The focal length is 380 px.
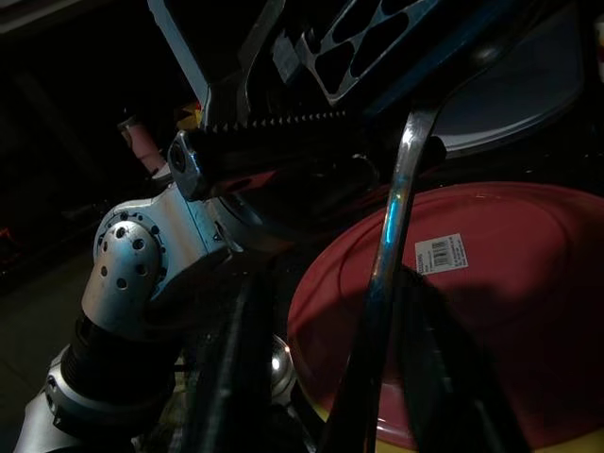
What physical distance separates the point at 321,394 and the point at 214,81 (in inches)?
6.46

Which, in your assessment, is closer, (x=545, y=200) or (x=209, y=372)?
(x=209, y=372)

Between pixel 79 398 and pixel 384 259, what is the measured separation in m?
0.205

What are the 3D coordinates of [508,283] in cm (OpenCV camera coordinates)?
(11.0, 3.3, 20.1)

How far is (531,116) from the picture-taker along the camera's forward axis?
1.344 ft

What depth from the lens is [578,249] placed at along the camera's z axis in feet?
0.660

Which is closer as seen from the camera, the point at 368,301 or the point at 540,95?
the point at 368,301

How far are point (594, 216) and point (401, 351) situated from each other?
0.664 feet

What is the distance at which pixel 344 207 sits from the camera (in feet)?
0.391

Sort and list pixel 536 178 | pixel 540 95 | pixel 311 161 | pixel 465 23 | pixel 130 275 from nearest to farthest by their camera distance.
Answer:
pixel 465 23
pixel 311 161
pixel 130 275
pixel 536 178
pixel 540 95

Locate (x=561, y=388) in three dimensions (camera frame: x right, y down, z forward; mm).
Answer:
(102, 66, 148)

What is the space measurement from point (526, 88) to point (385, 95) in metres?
0.460

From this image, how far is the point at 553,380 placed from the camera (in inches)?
5.98

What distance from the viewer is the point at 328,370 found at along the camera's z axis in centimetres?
21.4

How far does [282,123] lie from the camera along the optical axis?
3.50 inches

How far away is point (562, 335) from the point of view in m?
0.166

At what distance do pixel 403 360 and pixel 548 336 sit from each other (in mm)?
120

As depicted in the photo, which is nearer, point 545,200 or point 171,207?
point 171,207

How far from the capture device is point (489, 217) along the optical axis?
0.832ft

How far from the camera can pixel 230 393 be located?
6.5cm

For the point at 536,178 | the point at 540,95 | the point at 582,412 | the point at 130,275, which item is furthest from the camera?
the point at 540,95

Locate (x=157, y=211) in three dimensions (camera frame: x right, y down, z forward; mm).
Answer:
(-68, -4, 181)

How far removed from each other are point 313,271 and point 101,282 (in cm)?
15.4
